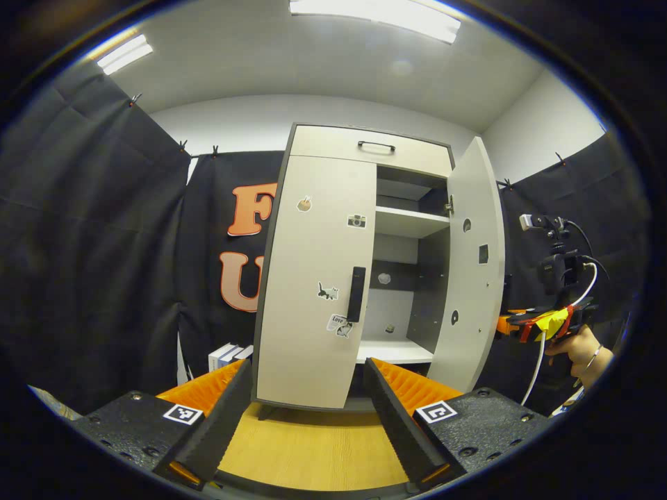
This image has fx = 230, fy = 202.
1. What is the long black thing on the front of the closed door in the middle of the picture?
It is the door's handle.
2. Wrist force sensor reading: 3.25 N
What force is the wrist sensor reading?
3.25 N
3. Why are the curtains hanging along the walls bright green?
The curtains along the walls are black, not bright green.
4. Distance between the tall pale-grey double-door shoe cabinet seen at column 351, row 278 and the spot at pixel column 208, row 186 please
105.4 cm
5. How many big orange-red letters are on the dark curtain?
Two letters.
